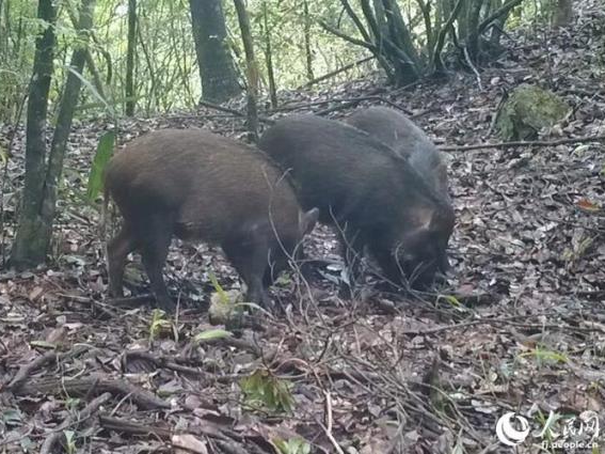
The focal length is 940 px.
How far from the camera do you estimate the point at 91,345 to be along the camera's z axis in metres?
4.70

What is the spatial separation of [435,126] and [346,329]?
211 inches

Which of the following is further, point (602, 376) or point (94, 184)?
point (94, 184)

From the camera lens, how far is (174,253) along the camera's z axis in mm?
7067

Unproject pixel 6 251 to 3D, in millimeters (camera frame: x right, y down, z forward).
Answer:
(-1948, 162, 6229)

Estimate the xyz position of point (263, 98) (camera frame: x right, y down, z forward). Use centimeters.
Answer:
(-53, -170, 1256)

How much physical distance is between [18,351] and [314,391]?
149 cm

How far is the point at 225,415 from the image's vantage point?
155 inches

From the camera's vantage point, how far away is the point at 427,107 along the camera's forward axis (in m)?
10.6

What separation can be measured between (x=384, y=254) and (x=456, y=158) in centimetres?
271

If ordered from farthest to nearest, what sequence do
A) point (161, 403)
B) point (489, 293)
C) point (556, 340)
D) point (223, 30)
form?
point (223, 30) > point (489, 293) > point (556, 340) > point (161, 403)

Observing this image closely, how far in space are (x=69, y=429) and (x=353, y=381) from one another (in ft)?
4.30

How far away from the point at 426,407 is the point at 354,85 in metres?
8.49

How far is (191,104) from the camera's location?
53.3 ft

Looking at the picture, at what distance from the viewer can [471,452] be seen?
12.9ft

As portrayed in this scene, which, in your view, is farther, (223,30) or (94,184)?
(223,30)

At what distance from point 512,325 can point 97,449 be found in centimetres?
253

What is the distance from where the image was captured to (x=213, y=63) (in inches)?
508

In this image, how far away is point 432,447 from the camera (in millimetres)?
3896

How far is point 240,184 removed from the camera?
20.0ft

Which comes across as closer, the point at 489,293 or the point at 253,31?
the point at 489,293

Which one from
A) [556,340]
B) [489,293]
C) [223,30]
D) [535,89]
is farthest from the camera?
[223,30]

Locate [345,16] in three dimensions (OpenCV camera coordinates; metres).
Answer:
(0.73, -3.61, 16.18)
